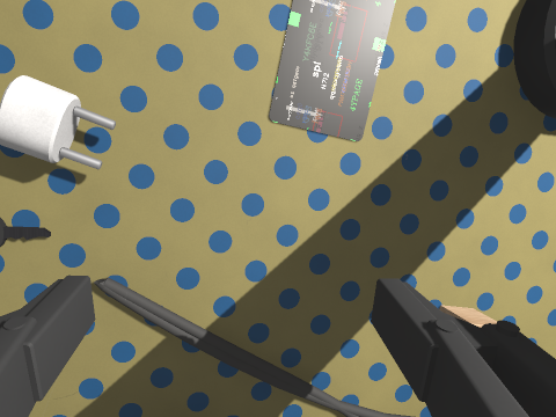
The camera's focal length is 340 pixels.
Find which of the charger at column 43, row 121 and the card at column 330, row 65 lies farther from the camera. Return JSON. Answer: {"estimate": "card"}
Can you see whether the point at column 138, row 92 or the point at column 404, row 183 is farther from the camera? Return JSON. Answer: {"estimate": "point at column 404, row 183"}
How far does the camera sit from the point at column 266, row 352, in meters? Return JSON. Answer: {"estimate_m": 0.200}
I'd like the distance from the camera to the point at column 258, row 43. (in meters) Return JSON. Answer: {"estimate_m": 0.171}
Can you tell if the point at column 444, row 246 is closer to the camera than the point at column 70, row 361? Return JSON. Answer: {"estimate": false}
What's the distance to the point at column 368, row 393 from the camera position, in meters? Return JSON. Answer: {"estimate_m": 0.223}
